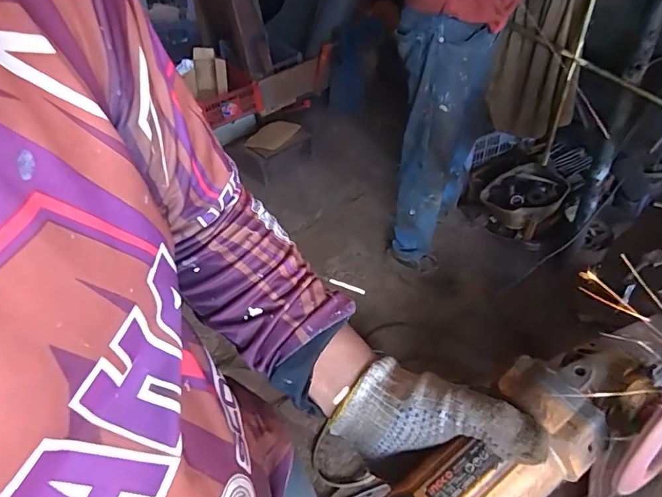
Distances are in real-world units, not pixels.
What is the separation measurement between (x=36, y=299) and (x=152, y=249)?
2.72 inches

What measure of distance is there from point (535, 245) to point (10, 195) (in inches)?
67.56

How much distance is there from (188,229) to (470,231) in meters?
1.552

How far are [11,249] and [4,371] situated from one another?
4.6 cm

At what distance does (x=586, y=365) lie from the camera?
0.309m

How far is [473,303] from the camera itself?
1424mm

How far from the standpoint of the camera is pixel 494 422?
285 millimetres

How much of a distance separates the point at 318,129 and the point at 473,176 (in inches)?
34.24

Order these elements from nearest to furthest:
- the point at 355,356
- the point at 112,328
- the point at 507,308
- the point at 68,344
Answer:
the point at 68,344 → the point at 112,328 → the point at 355,356 → the point at 507,308

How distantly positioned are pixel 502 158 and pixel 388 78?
25.15 inches

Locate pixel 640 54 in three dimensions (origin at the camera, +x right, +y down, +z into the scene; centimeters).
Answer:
(74.4, -46.6, 109.9)

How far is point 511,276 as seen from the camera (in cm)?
151.3

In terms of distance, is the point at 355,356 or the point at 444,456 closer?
the point at 444,456

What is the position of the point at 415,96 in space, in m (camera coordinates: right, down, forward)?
(0.218, -0.392, 1.176)

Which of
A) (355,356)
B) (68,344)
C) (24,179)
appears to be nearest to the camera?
(24,179)

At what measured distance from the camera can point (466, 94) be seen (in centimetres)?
114.1

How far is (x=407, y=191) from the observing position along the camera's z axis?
1.352 metres

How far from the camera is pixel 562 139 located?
1.834 meters

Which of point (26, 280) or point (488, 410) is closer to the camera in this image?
point (26, 280)

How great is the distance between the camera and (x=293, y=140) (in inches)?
85.66

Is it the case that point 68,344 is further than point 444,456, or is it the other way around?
point 444,456

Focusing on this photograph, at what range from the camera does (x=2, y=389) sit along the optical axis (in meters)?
0.170

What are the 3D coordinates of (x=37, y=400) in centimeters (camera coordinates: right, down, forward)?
(-11.7, 6.0, 18.3)
